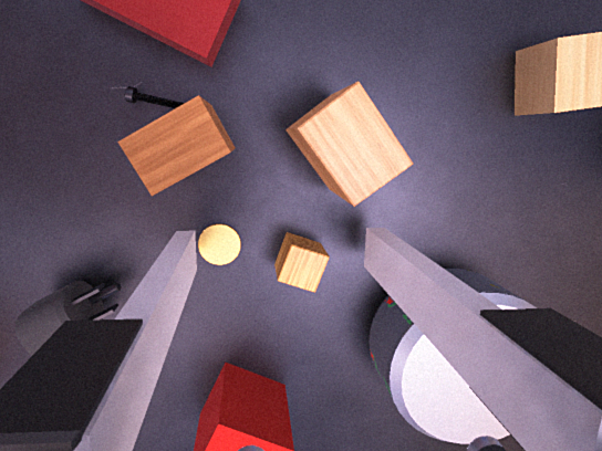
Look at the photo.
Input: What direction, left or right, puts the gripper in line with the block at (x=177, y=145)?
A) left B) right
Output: A
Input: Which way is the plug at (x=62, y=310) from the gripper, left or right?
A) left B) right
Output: A
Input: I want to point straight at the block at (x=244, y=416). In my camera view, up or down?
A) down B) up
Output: A
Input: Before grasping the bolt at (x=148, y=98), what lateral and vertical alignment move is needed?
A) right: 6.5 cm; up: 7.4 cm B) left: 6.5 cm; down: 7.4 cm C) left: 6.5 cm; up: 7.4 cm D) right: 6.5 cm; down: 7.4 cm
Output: C
